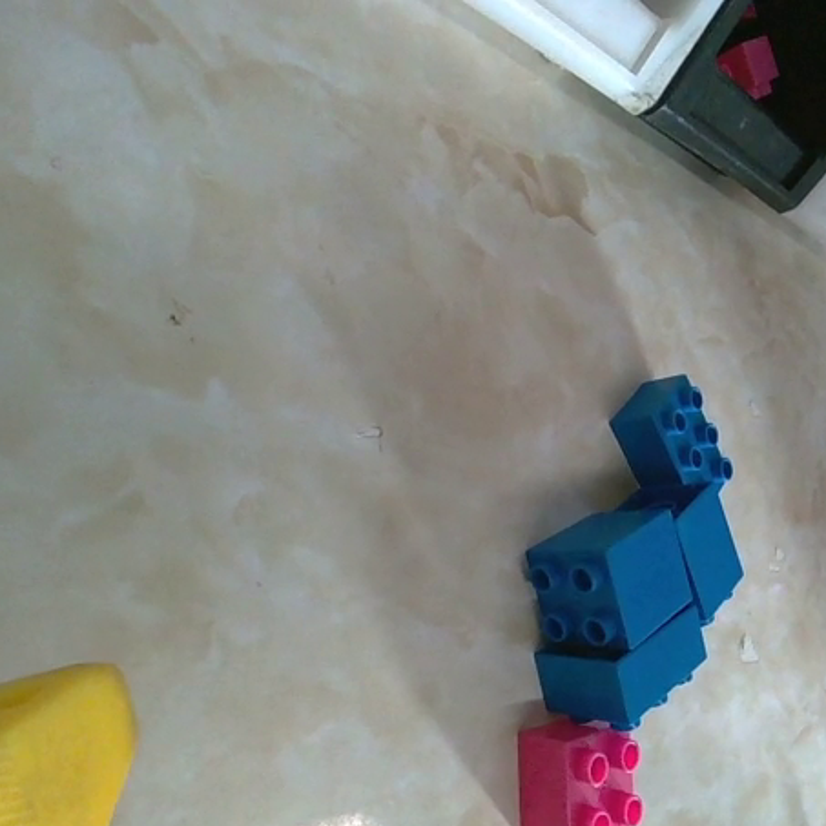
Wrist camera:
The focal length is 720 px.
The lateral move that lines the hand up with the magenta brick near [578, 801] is 2.6 cm to the right.
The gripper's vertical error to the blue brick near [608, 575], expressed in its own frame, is 5.3 cm down.
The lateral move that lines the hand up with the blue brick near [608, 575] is 3.4 cm to the right.
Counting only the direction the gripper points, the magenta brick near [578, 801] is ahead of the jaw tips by 7.0 cm.
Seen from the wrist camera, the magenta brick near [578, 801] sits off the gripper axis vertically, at 11.1 cm down.
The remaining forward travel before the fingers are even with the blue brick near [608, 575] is 10.1 cm.
